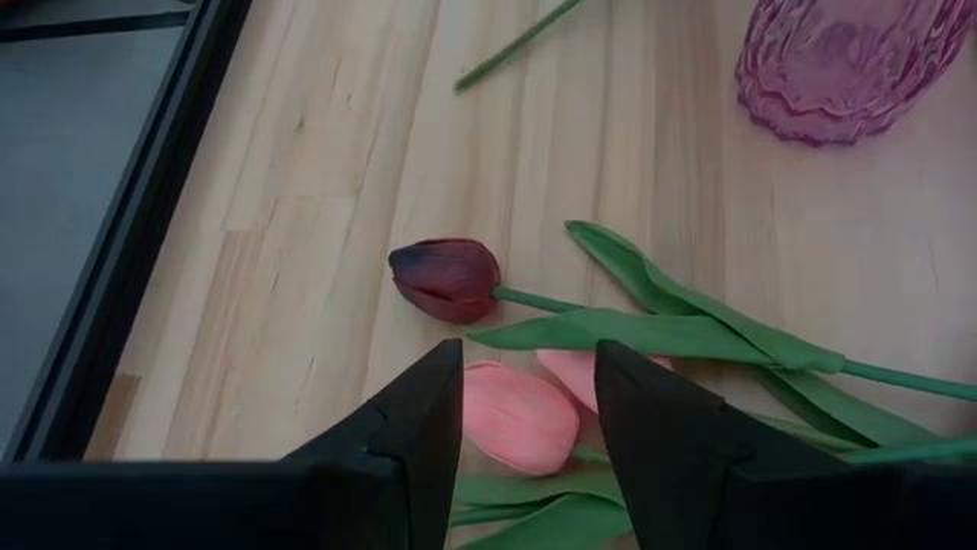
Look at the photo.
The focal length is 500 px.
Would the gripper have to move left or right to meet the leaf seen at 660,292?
right

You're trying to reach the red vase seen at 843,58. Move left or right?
right

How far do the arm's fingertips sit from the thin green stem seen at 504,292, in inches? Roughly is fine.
4 in

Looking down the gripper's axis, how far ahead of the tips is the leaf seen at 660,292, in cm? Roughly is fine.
8 cm

